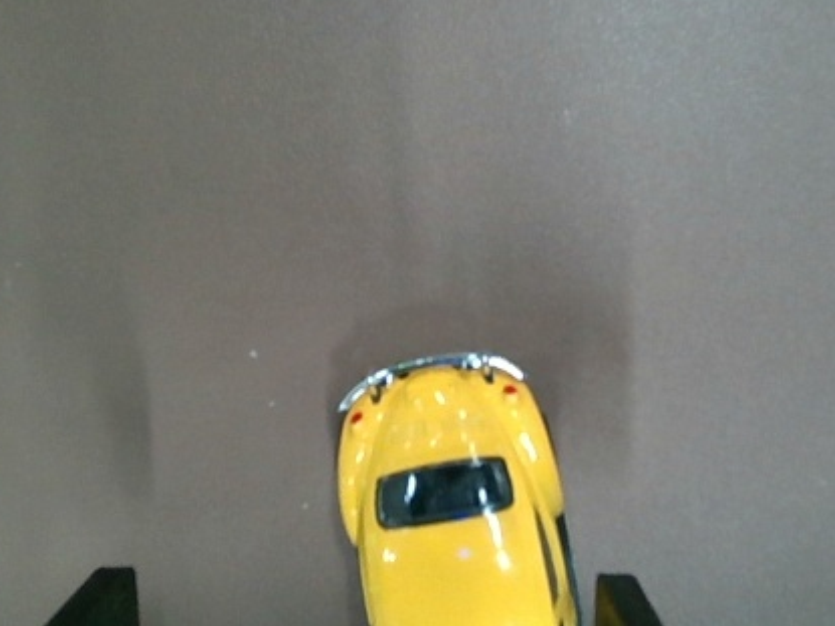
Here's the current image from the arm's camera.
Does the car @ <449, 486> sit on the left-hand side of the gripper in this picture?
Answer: No
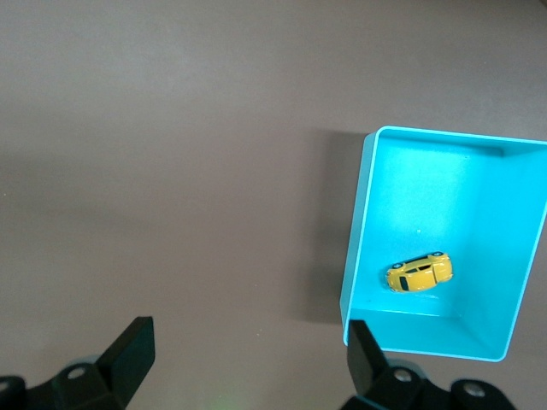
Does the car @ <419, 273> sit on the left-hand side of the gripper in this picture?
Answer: No
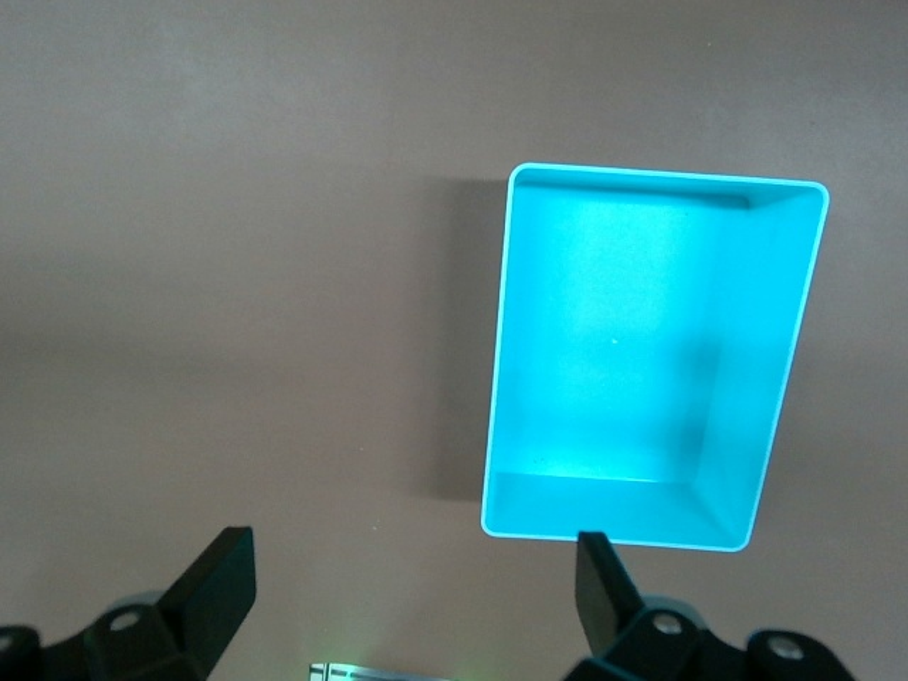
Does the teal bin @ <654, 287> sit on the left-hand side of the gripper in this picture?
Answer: No
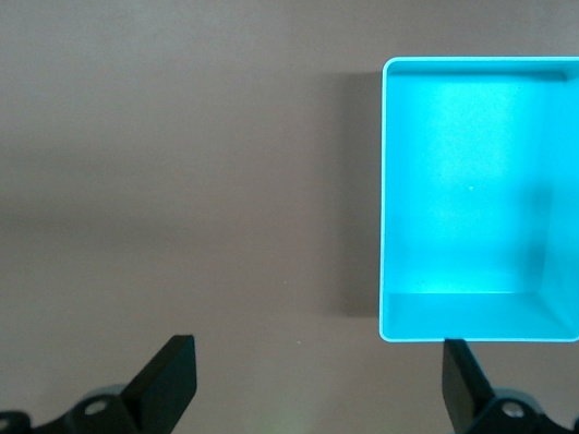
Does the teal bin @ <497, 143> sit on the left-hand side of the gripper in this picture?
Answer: No
